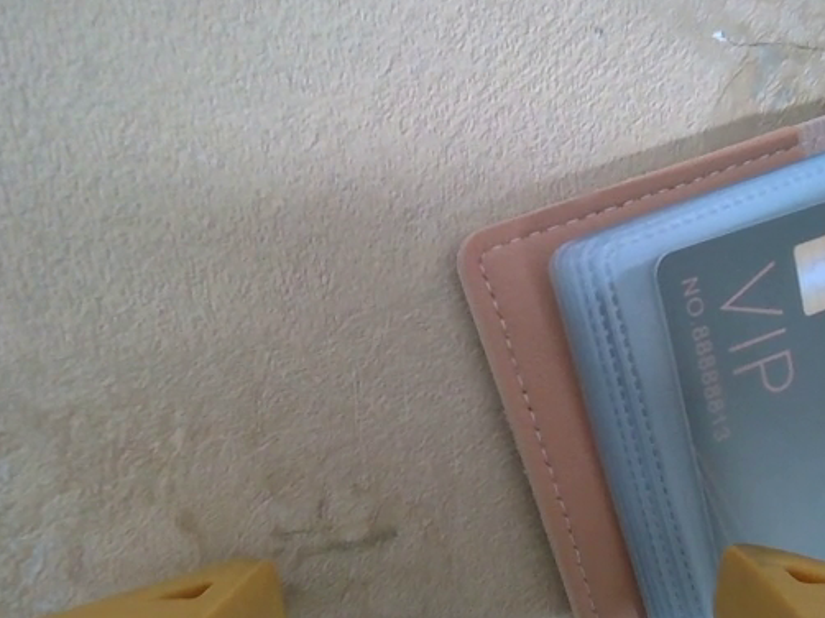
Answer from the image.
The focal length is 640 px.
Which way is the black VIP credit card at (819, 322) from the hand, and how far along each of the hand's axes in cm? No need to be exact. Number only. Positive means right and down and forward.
(+5, -3, +2)
